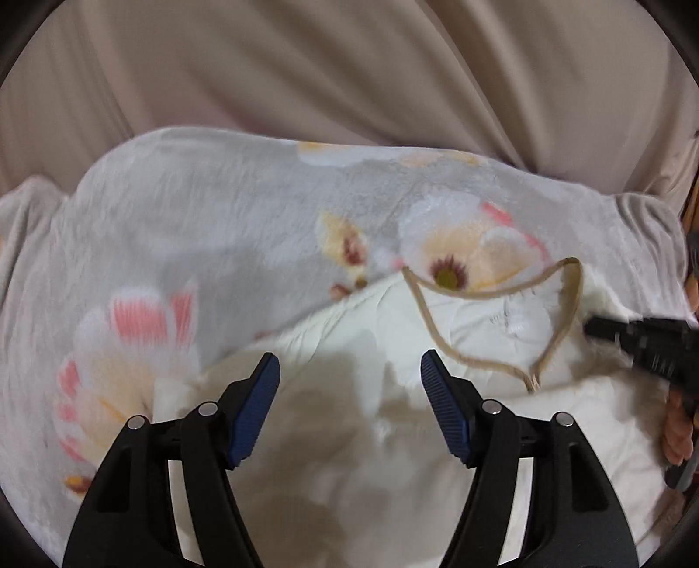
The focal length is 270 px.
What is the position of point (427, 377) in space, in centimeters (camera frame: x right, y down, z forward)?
(3.4, 3.9, 10.8)

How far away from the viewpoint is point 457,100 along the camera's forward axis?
0.25 m

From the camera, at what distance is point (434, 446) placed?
0.14 meters

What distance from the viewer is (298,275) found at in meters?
0.19

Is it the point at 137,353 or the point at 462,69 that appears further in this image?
the point at 462,69

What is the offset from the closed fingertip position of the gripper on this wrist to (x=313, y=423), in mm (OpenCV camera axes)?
(-21, 45, 12)

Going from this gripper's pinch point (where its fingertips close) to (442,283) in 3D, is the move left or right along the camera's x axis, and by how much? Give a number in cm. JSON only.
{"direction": "right", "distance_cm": 7.6}

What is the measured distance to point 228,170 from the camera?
24.5 centimetres

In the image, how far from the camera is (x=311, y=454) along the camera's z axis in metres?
0.13

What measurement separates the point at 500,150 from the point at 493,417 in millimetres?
394

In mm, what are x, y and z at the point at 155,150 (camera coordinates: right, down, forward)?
(-223, -158, 220)

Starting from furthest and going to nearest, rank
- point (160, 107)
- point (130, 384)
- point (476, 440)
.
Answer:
point (160, 107) → point (130, 384) → point (476, 440)

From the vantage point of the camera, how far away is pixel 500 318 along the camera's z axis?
201 mm

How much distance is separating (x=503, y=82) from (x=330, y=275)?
0.32 metres

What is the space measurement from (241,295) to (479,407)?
0.16 m

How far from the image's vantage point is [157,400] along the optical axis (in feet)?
0.45

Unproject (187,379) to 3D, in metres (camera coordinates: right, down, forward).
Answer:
(-0.109, 0.062, 0.150)

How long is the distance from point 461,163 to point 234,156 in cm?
27.0

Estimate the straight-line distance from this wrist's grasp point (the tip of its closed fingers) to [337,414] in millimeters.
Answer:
44

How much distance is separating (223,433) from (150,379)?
13.4 centimetres

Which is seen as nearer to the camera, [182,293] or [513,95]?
[182,293]

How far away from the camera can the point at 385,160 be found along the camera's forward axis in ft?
0.94

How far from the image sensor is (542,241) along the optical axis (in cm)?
22.5

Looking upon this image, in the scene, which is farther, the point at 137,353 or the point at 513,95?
the point at 513,95

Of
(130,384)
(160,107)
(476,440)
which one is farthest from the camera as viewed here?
(160,107)

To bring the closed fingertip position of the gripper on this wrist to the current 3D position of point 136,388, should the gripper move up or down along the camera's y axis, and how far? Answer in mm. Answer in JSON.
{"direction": "down", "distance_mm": 39}

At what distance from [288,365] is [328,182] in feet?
0.60
